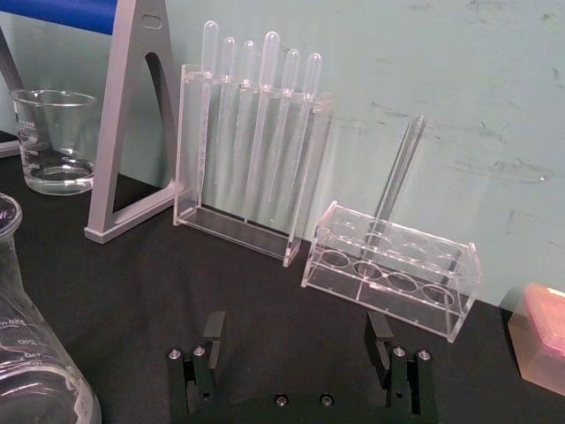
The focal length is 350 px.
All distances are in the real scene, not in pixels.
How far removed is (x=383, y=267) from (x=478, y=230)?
0.355 ft

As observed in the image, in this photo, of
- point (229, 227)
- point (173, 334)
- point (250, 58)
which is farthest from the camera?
point (229, 227)

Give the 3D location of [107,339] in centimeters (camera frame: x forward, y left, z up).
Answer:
(26.4, 13.2, -9.7)

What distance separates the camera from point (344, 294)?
359 millimetres

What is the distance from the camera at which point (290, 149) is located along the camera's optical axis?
41.4 cm

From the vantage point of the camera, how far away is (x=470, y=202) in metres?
0.363

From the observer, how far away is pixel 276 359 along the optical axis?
10.79 inches

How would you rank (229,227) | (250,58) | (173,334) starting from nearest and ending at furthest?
1. (173,334)
2. (250,58)
3. (229,227)

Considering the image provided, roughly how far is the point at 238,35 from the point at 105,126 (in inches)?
7.07

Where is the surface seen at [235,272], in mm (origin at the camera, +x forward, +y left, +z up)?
(366, 47, -63)

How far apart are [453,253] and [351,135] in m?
0.173

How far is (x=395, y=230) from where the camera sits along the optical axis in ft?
1.295

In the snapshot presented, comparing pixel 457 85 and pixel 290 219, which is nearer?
pixel 457 85

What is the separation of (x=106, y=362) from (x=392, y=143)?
330mm

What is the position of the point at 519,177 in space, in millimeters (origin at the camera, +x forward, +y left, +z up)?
(338, -235, 34)

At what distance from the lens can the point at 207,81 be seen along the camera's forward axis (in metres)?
0.363

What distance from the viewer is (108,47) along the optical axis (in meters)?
0.471

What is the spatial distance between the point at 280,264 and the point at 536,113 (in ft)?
0.946

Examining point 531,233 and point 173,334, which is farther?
point 531,233

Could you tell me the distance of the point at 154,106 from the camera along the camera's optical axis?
473mm

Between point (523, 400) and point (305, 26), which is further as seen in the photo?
point (305, 26)

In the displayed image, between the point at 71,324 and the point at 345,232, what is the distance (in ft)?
0.947

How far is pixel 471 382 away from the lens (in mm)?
286
